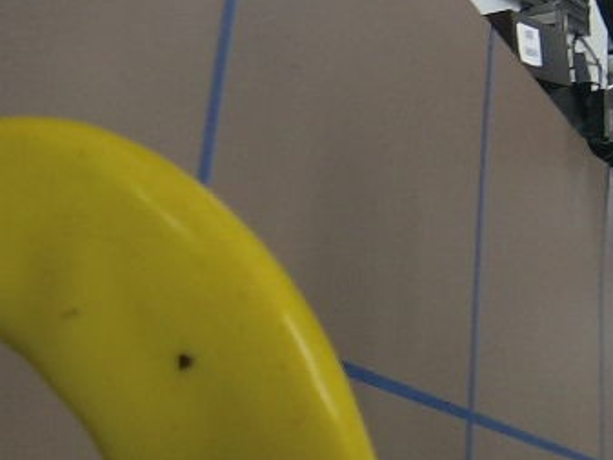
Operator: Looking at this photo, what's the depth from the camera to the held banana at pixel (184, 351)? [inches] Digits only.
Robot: 5.4
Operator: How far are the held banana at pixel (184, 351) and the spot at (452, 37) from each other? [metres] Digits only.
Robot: 0.712
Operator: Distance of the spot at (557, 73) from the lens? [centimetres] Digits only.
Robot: 120.5
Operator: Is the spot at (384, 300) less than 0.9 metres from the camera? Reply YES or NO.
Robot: YES
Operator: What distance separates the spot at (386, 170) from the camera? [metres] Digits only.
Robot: 0.676
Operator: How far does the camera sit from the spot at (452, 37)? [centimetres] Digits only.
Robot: 80.1
